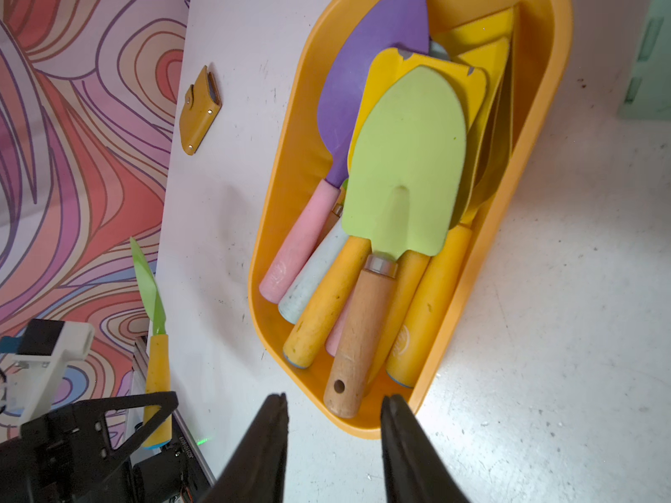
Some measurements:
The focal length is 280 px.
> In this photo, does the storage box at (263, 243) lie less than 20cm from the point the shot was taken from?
no
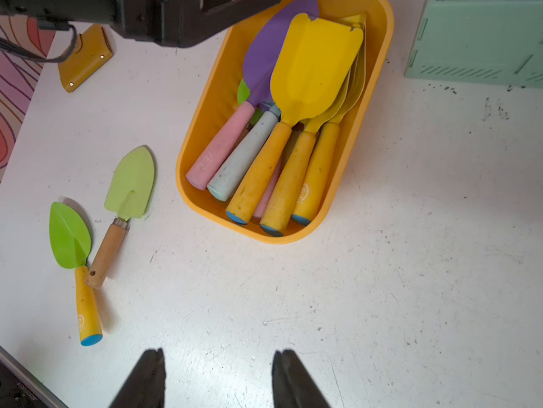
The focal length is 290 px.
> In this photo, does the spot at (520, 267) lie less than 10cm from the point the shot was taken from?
no
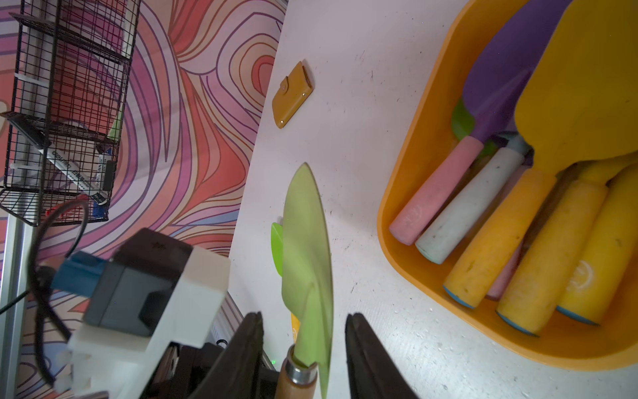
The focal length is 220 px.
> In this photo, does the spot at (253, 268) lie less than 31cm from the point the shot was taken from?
no
